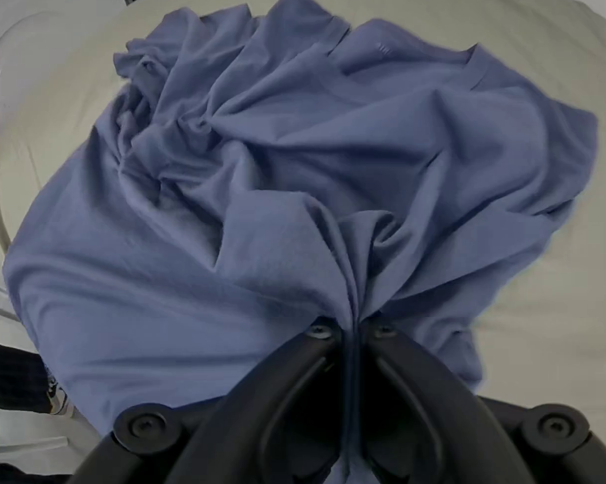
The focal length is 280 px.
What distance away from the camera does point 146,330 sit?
153 millimetres

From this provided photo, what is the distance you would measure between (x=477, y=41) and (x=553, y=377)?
0.33 metres

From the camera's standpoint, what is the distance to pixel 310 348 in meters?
0.09

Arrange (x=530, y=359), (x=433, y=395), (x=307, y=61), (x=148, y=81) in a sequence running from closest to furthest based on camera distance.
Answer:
1. (x=433, y=395)
2. (x=530, y=359)
3. (x=307, y=61)
4. (x=148, y=81)

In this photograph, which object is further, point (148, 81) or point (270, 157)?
point (148, 81)

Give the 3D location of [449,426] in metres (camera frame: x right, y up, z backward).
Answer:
(0.029, -0.043, -0.048)

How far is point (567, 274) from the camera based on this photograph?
0.13 metres

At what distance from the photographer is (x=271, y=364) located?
0.08m

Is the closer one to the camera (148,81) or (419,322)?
(419,322)

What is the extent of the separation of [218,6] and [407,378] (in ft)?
1.52

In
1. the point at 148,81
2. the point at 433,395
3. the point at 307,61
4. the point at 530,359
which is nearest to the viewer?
the point at 433,395

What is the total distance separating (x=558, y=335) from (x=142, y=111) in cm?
35.8

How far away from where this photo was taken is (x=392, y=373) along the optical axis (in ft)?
0.24

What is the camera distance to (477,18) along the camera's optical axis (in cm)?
23.5

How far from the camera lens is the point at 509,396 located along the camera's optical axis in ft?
0.39

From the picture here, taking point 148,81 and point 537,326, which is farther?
point 148,81

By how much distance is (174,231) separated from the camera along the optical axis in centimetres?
15.3

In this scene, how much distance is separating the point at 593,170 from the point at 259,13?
16.08 inches

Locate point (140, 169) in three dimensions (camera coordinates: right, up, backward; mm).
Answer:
(-117, 46, -176)

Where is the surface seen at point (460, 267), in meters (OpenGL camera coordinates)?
(0.082, -0.016, -0.133)

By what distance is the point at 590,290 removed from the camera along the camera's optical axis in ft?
0.40

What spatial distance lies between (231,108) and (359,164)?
0.322 feet

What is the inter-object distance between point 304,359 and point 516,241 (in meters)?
0.14
